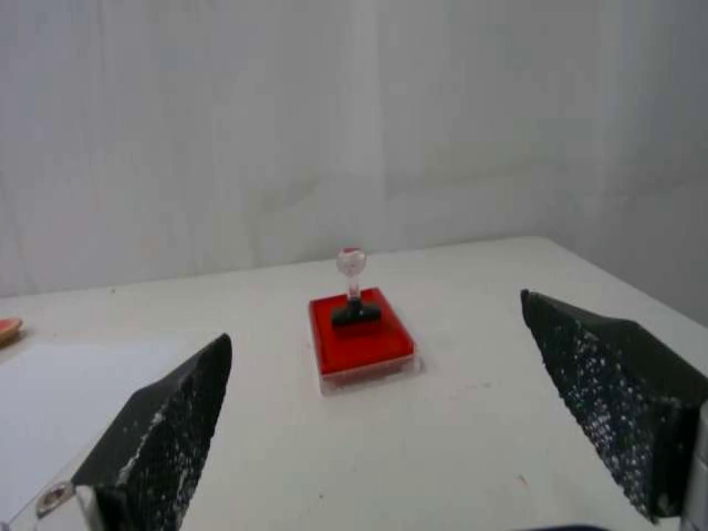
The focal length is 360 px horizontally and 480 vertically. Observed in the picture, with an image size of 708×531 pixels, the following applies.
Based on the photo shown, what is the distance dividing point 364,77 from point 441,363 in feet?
1.137

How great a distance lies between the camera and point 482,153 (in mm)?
575

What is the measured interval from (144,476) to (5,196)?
0.732 metres

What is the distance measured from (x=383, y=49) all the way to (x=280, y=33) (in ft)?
0.494

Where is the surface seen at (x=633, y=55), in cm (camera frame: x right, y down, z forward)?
(40.6, -23.2, 51.4)

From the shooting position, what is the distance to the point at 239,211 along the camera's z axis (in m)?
0.593

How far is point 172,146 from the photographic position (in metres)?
0.560

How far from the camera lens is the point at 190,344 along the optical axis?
1.392 ft

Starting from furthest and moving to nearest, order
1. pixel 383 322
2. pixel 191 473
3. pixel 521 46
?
1. pixel 521 46
2. pixel 383 322
3. pixel 191 473

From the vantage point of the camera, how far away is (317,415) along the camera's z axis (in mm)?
300

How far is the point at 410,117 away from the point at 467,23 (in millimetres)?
125

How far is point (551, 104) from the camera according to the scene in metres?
0.552

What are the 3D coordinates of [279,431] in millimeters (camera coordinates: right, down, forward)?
(-61, 99, 287)

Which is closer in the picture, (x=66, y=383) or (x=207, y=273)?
(x=66, y=383)

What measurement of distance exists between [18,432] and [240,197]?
0.352 metres

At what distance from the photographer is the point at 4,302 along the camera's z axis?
59.4cm

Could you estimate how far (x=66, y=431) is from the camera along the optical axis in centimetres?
31.5

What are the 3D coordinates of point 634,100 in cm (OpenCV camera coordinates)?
(41.9, -18.8, 52.9)

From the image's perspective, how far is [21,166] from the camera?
0.562 metres

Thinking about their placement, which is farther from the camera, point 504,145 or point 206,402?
point 504,145

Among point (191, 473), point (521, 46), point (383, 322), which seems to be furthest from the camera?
point (521, 46)

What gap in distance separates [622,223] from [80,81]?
863 mm

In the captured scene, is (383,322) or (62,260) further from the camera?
(62,260)
